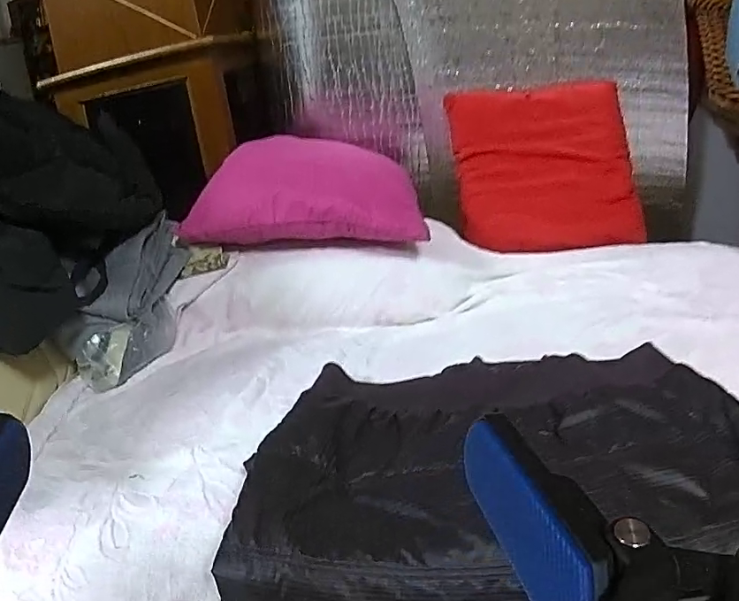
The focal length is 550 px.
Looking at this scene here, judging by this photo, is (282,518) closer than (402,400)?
Yes

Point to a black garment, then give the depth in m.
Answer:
(408,501), 0.424 m

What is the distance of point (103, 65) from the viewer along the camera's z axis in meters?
0.971

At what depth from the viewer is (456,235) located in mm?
999

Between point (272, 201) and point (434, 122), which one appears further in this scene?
point (434, 122)

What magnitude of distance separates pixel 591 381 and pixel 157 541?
476 mm

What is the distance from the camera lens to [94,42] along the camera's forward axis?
3.183ft

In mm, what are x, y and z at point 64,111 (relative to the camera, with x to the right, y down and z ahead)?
(-677, -431, 1030)

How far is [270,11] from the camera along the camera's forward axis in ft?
3.593

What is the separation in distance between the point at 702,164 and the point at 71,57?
5.060ft

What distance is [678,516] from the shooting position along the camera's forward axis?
362mm

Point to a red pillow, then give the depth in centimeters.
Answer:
(547, 166), 105.9 centimeters

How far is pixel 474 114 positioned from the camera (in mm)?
1127

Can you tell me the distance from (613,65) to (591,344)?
2.406 ft

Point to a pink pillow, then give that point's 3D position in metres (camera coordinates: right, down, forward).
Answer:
(300, 193), at (-0.107, -0.168, 0.839)

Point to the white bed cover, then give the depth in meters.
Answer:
(158, 525), 0.479 meters

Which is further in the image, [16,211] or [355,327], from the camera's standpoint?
[355,327]

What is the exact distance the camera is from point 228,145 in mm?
1079

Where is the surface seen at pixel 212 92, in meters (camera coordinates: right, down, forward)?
(-0.308, -0.425, 1.014)

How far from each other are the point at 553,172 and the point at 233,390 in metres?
0.771

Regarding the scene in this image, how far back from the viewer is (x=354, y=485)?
0.459 m
